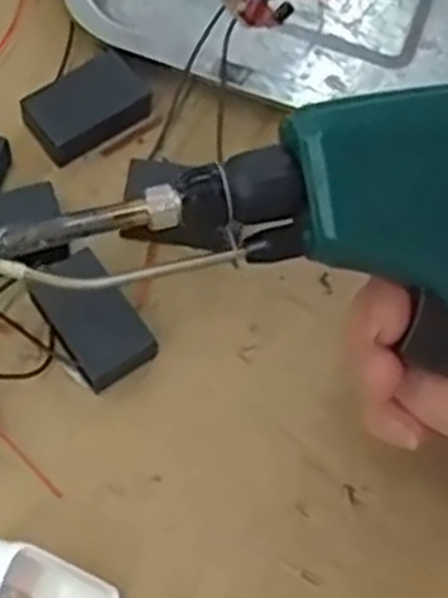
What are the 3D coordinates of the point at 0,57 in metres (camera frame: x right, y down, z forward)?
(-0.098, -0.106, 0.368)

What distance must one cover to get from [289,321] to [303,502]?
0.07 m

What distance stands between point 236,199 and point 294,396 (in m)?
0.10

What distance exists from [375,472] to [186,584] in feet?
0.27

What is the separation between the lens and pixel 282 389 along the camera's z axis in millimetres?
334

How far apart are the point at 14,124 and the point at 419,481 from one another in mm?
217

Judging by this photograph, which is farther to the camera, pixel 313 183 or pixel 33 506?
pixel 33 506

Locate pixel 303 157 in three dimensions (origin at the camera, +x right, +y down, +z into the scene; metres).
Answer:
(0.023, -0.042, 0.257)

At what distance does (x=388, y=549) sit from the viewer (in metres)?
0.32

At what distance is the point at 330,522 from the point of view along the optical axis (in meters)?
0.32

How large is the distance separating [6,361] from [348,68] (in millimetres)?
202

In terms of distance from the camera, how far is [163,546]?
308 millimetres

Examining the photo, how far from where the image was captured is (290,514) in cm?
31.8

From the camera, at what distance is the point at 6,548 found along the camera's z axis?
0.25 m

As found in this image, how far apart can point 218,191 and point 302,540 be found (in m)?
0.14

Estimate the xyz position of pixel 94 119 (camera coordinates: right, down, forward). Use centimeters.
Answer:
(-5.5, -7.6, 36.0)

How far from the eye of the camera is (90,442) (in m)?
0.32

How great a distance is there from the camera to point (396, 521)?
32.1 cm

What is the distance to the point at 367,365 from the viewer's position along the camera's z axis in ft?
0.90
